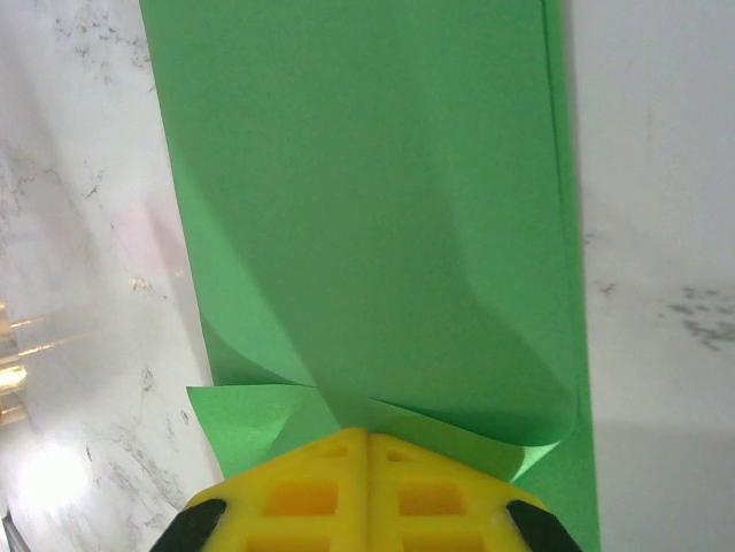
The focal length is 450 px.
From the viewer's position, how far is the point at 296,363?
10.4 cm

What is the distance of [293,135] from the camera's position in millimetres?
89

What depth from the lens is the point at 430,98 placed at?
2.69 inches

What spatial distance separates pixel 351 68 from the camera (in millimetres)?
77

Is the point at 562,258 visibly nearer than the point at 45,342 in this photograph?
Yes

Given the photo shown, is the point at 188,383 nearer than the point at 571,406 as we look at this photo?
No

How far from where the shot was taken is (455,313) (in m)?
0.073

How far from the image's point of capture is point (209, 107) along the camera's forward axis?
0.106 meters

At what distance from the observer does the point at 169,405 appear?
0.516 ft

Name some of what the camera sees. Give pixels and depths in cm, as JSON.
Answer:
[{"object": "paper", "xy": [368, 207], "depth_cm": 8.1}]

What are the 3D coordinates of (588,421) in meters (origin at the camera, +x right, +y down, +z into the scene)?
(0.031, 0.020, 0.063)

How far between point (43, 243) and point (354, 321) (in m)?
0.201

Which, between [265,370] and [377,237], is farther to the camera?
[265,370]

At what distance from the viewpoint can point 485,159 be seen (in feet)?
0.212

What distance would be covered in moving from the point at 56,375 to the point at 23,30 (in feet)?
0.568

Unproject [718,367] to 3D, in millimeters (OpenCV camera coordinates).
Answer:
(41, 10, 52)

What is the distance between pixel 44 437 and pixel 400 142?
353 millimetres

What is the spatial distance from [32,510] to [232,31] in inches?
19.29
